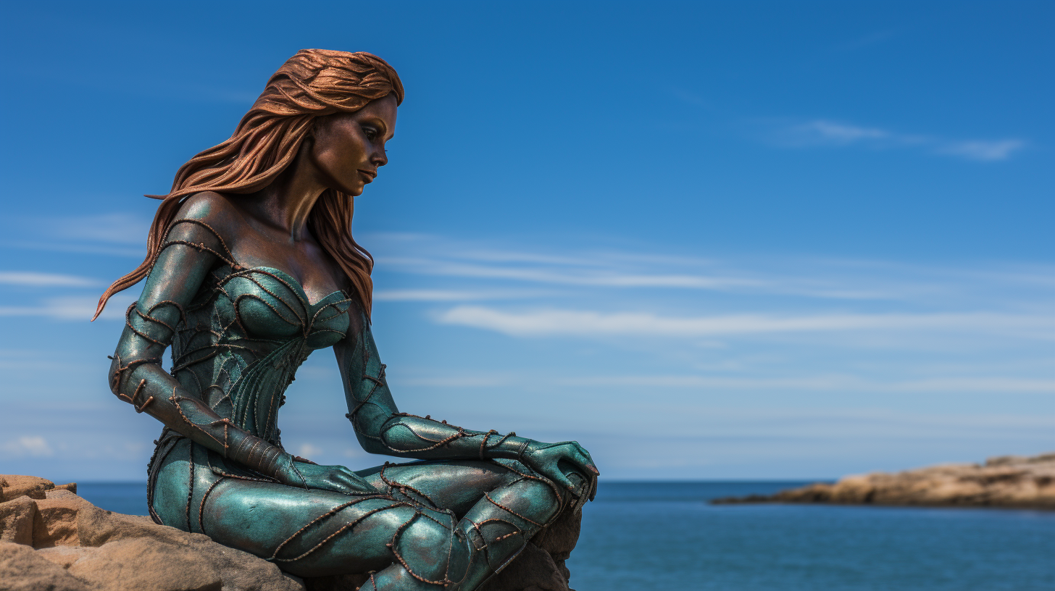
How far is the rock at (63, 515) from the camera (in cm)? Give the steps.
Edge pixels: (36, 505), (92, 505)
Actual span ~ 24.3 cm
Apparent span = 92 - 36 = 56 px
Focal length ~ 1030 px
Depth = focal length * actual span / apparent span = 1030 * 24.3 / 56 = 446.9 cm
